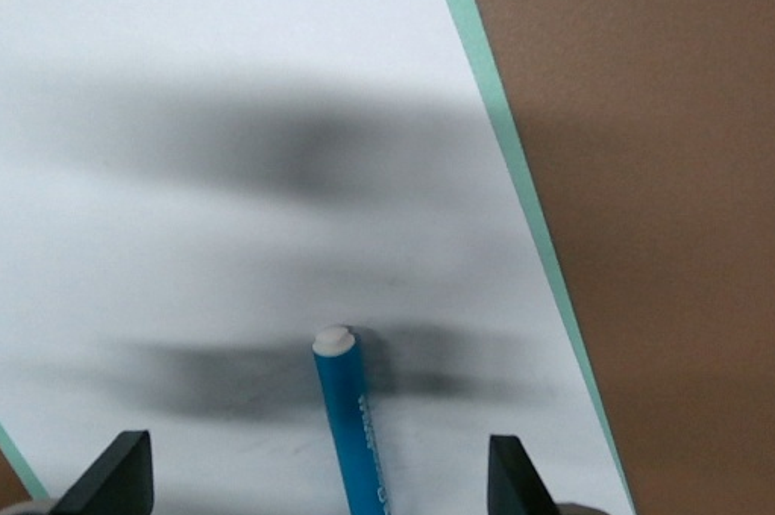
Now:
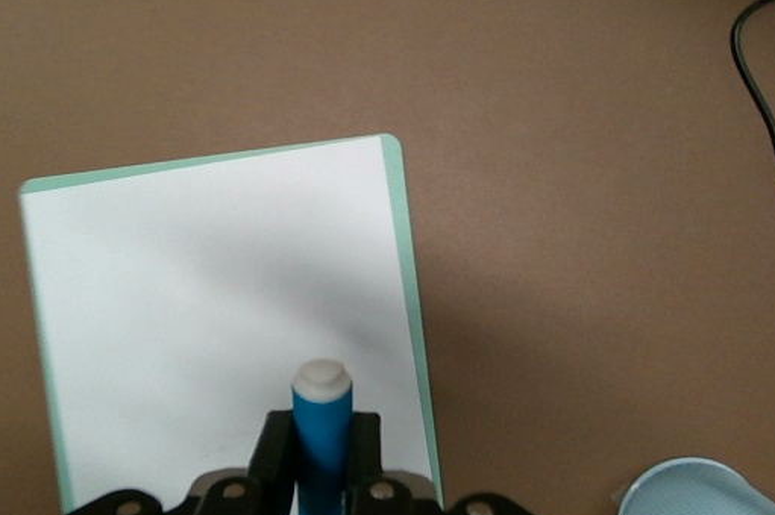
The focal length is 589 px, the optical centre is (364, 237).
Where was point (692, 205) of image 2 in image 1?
out of view
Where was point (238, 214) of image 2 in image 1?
[163, 26]
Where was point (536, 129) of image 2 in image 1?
out of view
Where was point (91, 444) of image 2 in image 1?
[61, 445]
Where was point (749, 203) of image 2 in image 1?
out of view
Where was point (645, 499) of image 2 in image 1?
out of view
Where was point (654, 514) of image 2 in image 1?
out of view
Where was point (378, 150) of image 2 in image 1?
out of view
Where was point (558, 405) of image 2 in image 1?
[745, 204]
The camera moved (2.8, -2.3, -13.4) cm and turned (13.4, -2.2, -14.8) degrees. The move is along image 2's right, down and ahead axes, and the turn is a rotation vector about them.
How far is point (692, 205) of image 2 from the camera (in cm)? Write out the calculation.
In image 1: out of view, so can't triangulate
Depth by eye ~ 32.8 cm
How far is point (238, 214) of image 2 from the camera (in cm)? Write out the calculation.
In image 1: (163, 26)
Lens distortion: small
With the camera's turn undone = (163, 26) rotated by (-13.4, 2.2, 14.8) degrees = (238, 134)
Parallax in y = 134 - 214 = -80 px
Pixels from centre = 134 - 237 = -103 px
Depth = (focal length * move down - pixels from centre * move ahead) / parallax = (589 * (-2.3) - (-103) * (-13.4)) / (-80) = (-1354.7 - 1380.2) / (-80) = -2734.9 / (-80) = 34.2 cm
